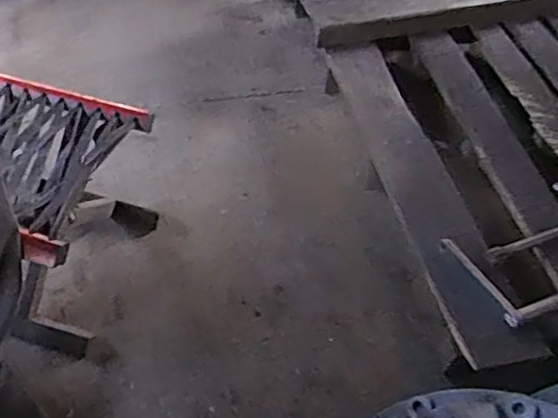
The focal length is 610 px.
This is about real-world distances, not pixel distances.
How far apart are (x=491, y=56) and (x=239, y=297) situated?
643mm

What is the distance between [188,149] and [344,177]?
271mm

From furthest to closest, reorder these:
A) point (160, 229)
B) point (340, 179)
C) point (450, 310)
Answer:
point (340, 179), point (160, 229), point (450, 310)

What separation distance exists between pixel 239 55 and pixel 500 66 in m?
0.487

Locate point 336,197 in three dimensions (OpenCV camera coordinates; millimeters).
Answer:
(92, -19, 1028)

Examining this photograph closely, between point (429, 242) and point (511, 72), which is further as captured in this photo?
point (511, 72)

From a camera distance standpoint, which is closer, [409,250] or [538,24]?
[409,250]

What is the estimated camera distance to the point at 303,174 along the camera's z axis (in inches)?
41.65

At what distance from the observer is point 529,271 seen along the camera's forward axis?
2.805 ft

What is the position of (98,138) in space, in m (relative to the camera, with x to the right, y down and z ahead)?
(-0.233, -0.091, 0.775)

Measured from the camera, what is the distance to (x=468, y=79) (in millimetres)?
1123

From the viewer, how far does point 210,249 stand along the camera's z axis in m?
0.942

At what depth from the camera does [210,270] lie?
91.4 cm

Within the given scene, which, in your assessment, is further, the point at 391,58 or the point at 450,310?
the point at 391,58

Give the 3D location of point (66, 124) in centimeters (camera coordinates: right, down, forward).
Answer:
(-27.9, -11.1, 78.9)

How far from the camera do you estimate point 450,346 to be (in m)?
0.796

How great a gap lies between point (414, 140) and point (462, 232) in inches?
7.63

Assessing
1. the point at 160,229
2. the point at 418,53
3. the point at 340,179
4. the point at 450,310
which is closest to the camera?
the point at 450,310

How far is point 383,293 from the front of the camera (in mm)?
901

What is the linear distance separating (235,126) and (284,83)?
0.141 m

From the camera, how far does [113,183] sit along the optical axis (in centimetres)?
98.9

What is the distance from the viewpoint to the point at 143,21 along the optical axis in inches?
51.36

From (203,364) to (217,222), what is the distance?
25.2 centimetres
